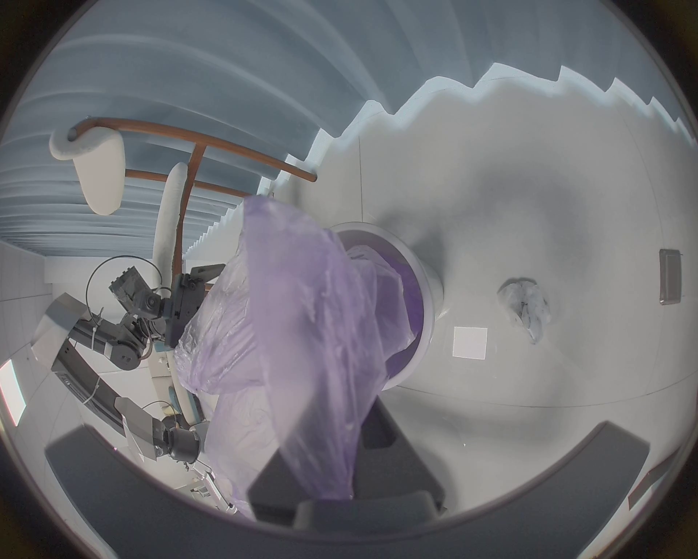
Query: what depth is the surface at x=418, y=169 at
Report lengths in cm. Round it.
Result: It's 41 centimeters away.
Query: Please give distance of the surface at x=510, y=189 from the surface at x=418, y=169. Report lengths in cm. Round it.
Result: Roughly 22 centimeters in a straight line.
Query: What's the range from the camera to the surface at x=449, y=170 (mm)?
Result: 366 millimeters from the camera.
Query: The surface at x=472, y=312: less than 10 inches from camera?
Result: No
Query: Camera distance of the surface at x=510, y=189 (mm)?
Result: Looks like 289 millimeters.
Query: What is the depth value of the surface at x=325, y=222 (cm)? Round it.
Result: Somewhere near 60 centimeters.
